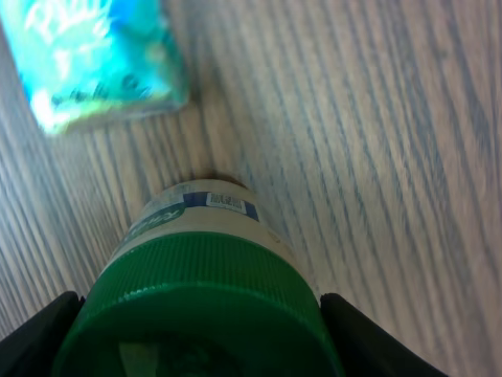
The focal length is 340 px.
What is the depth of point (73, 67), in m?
0.105
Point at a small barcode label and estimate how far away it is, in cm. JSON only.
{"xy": [218, 199], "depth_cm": 11.2}
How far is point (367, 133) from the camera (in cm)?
15.0
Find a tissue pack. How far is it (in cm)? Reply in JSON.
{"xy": [92, 57], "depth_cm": 10.4}
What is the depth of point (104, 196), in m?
0.147
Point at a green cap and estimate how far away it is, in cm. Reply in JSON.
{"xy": [203, 293], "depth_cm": 6.3}
